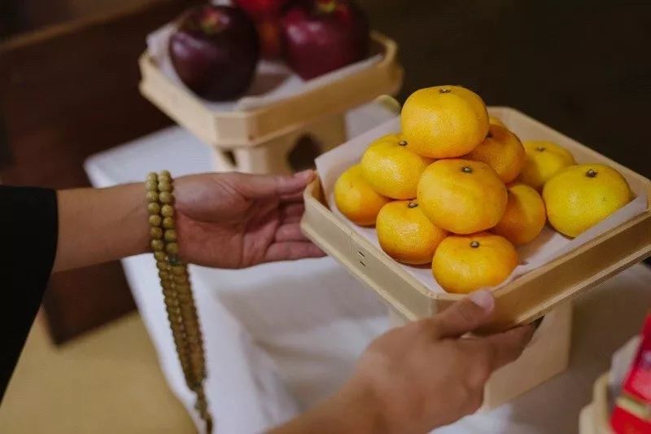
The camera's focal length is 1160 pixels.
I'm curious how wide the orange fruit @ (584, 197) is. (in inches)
Approximately 2.5in.
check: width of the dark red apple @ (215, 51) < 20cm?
Yes.
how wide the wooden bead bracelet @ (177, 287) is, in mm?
Approximately 25mm.
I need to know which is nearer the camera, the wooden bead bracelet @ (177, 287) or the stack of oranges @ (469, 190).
The stack of oranges.
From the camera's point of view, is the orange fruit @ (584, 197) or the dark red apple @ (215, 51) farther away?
The dark red apple.
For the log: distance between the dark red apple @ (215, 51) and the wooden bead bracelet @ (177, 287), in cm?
Approximately 22.0cm.
